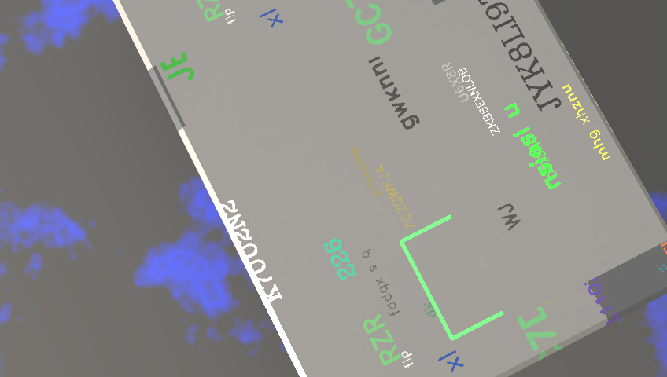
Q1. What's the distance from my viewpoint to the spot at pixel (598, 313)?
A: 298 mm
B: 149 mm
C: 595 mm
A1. B: 149 mm

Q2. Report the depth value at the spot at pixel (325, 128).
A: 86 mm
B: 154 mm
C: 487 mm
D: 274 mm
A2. B: 154 mm

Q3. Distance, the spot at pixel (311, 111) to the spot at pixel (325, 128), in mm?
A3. 3 mm

